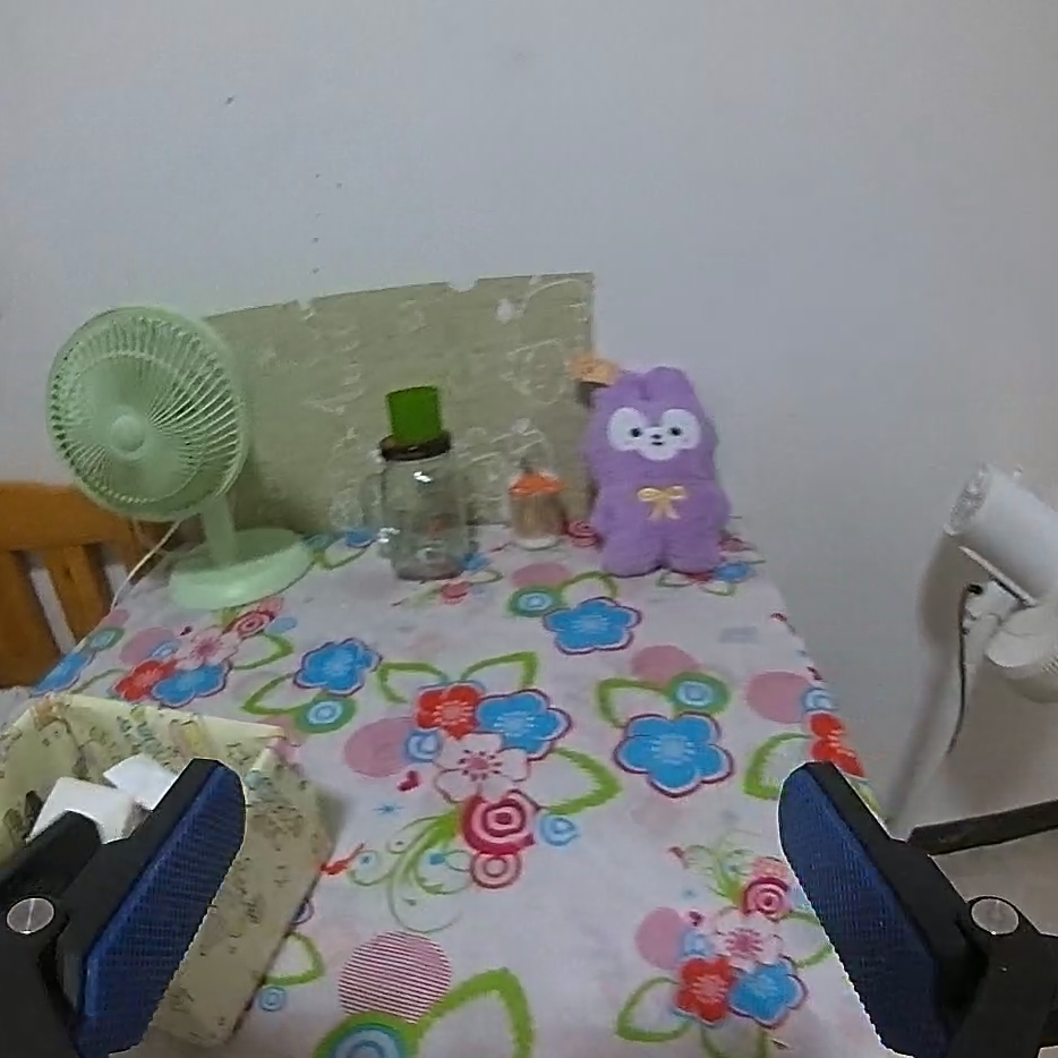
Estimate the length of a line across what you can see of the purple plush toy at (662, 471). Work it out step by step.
Real span: about 12.2 cm
Opposite edges: (593, 478), (714, 467)
Span in pixels = sqrt((714 - 593)^2 + (478 - 467)^2) = 121 px
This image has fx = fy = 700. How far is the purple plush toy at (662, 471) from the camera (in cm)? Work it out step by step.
Depth = focal length * real span / span in pixels = 700 * 12.2 / 121 = 70.6 cm
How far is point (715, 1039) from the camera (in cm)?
26.2
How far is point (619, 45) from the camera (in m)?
0.568
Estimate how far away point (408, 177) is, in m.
0.652
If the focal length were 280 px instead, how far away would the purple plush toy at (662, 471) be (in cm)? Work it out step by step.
Depth = focal length * real span / span in pixels = 280 * 12.2 / 121 = 28.2 cm
